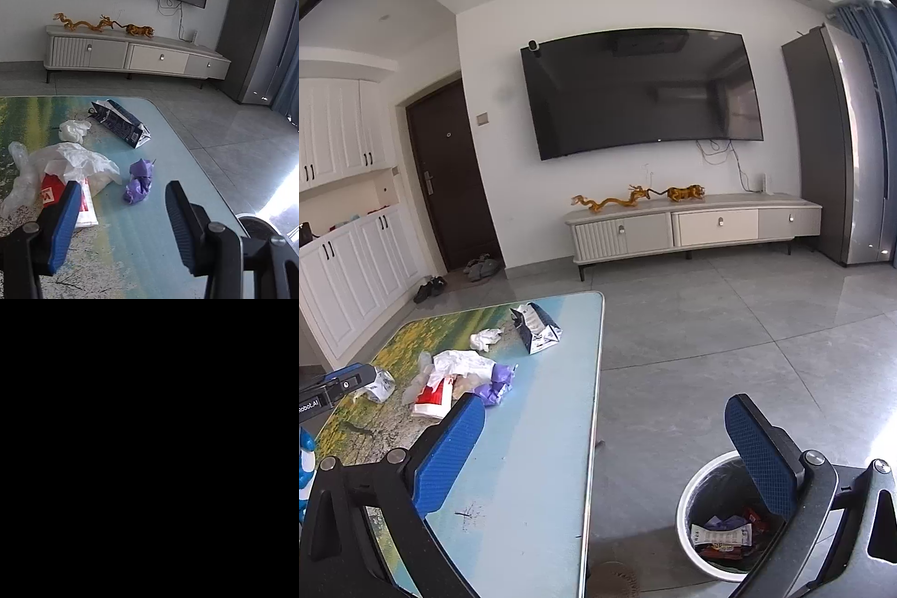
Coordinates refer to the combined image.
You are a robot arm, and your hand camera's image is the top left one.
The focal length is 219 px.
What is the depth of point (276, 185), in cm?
106.7
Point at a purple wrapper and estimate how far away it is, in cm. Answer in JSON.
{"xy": [139, 180], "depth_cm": 29.8}
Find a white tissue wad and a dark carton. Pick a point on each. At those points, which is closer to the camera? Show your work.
White tissue wad: pixel (73, 130), depth ≈ 35.6 cm
Dark carton: pixel (121, 123), depth ≈ 40.5 cm
Compare the depths: 35.6 < 40.5
Closer: white tissue wad
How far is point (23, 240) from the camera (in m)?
0.07
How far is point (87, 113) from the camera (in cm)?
45.8
